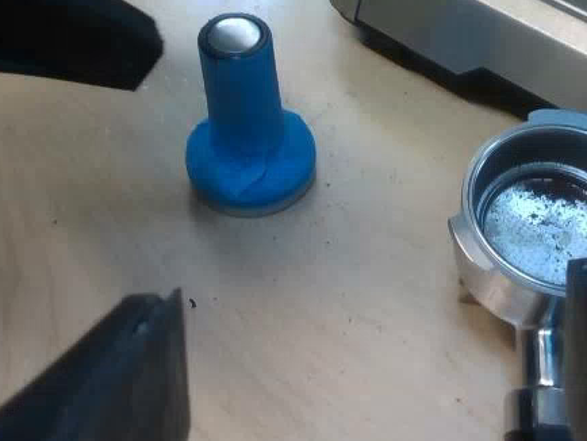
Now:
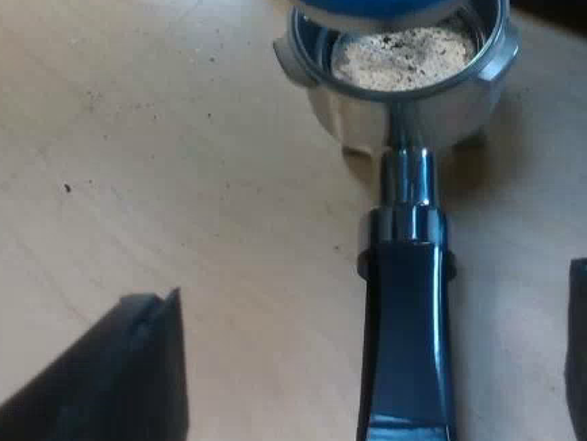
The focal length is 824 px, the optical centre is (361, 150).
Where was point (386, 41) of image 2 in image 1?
[533, 217]
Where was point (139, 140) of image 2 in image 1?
[261, 260]
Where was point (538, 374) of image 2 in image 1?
out of view
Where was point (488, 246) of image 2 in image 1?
out of view
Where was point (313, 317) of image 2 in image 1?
out of view
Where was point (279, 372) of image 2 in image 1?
out of view
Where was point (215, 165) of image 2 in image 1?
[336, 297]
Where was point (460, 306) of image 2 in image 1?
out of view
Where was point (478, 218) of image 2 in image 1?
out of view
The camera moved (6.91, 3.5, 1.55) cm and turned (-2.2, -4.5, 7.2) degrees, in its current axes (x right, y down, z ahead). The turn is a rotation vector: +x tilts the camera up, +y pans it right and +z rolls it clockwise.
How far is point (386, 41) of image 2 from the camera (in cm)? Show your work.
Match in image 1: (533, 217)
Lens distortion: small
With the camera's turn undone = (533, 217) rotated by (2.2, 4.5, -7.2) degrees = (606, 160)
Shift in x = 606 - 386 = 220 px
Pixels from centre = 606 - 361 = 245 px
Depth = (focal length · move right - pixels from centre · move ahead) / shift = (824 · 6.91 - 245 · 1.55) / 220 = (5693.84 - 379.75) / 220 = 5314.09 / 220 = 24.2 cm
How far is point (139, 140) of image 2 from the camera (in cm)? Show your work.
Match in image 1: (261, 260)
Lens distortion: small
With the camera's turn undone = (261, 260) rotated by (2.2, 4.5, -7.2) degrees = (339, 235)
Shift in x = 339 - 139 = 200 px
Pixels from centre = 339 - 361 = -22 px
Depth = (focal length · move right - pixels from centre · move ahead) / shift = (824 · 6.91 - (-22) · 1.55) / 200 = (5693.84 - (-34.1)) / 200 = 5727.94 / 200 = 28.6 cm
